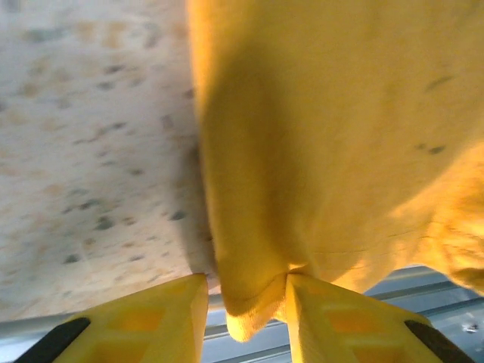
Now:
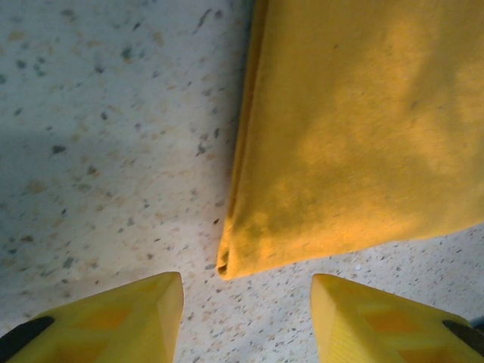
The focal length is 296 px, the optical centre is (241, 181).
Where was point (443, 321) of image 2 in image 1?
on the gripper
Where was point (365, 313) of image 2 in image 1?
on the gripper
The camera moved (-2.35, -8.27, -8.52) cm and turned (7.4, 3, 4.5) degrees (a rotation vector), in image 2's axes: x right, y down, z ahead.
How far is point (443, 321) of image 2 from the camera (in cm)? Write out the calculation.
In image 1: it moves with the camera, so can't triangulate
Estimated depth ≈ 6.2 cm
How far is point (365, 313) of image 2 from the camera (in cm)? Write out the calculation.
In image 1: it moves with the camera, so can't triangulate
Estimated depth ≈ 6.8 cm
